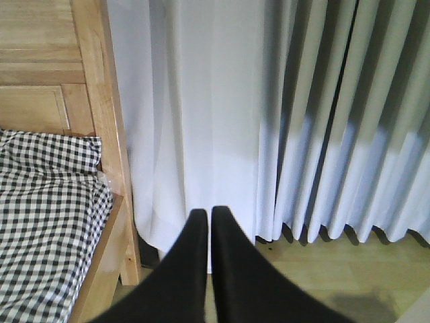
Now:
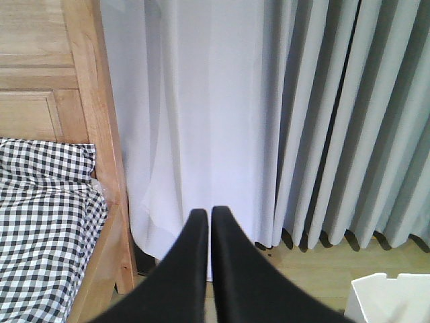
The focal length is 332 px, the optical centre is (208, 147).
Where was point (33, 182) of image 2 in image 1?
[41, 173]
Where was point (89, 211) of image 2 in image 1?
[96, 201]
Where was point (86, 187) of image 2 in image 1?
[92, 178]
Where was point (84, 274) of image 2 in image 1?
[90, 261]
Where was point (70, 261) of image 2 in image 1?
[78, 247]
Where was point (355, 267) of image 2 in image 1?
[354, 261]
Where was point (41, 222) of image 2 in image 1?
[51, 210]
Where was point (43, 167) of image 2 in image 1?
[51, 159]
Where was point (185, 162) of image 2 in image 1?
[188, 156]
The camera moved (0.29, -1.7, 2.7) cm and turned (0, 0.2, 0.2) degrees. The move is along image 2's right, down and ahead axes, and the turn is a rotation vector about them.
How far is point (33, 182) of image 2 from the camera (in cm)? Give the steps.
In image 1: (41, 173)
Lens distortion: small
Without the rotation = (41, 173) rotated by (0, -0.2, -0.2) degrees = (40, 174)
Disparity in y = 174 - 182 = -8 px, too small to triangulate
Estimated depth ≈ 81.2 cm
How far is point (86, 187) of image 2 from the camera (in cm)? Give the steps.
In image 1: (92, 178)
Lens distortion: small
Without the rotation = (92, 178) rotated by (0, -0.2, -0.2) degrees = (91, 178)
Disparity in y = 178 - 187 = -9 px, too small to triangulate
Estimated depth ≈ 84.7 cm
